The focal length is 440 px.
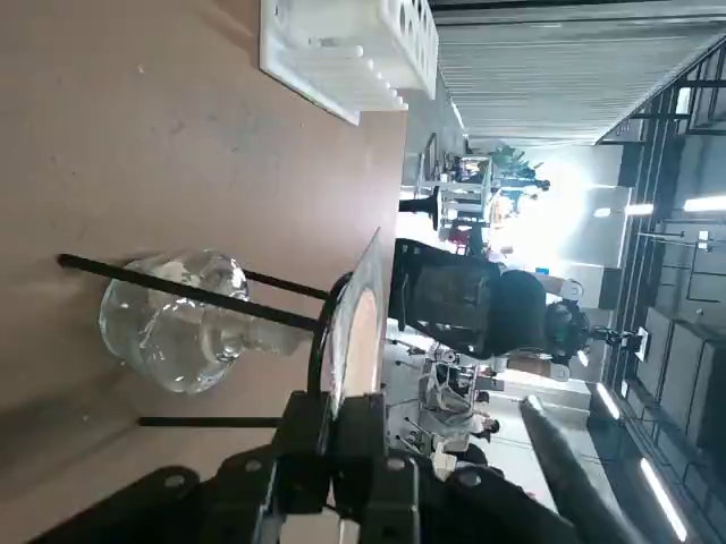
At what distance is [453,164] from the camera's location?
5.798m

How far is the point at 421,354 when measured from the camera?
433.7cm

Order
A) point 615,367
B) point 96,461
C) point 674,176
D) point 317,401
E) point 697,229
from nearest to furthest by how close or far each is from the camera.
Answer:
point 317,401 → point 96,461 → point 697,229 → point 674,176 → point 615,367

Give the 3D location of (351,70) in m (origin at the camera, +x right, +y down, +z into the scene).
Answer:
(-0.013, -0.171, 0.361)

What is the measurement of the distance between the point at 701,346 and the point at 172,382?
5553 mm

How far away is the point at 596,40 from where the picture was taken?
3.381 m

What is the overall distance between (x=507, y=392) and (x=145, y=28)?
20.131ft

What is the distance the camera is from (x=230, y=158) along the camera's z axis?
1.026 feet

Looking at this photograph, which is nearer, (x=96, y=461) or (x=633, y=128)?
(x=96, y=461)

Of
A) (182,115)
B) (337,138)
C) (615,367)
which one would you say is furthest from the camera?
(615,367)

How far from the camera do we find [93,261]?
0.660 feet

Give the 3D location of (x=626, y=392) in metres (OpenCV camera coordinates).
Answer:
(3.273, 1.461, 5.474)

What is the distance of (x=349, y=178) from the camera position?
555 millimetres

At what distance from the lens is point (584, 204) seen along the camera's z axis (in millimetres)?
5557

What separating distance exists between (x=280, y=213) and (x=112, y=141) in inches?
7.25

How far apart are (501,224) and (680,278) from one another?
209.8 cm

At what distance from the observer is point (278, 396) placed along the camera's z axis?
17.19 inches

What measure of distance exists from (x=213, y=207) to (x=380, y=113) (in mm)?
414

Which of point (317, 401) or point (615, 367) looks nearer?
point (317, 401)

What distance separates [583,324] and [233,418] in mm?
2136

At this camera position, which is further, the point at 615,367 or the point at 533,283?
the point at 615,367

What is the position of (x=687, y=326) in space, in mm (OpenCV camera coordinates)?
(3491, 547, 4720)

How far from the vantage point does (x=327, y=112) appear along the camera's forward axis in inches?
18.27
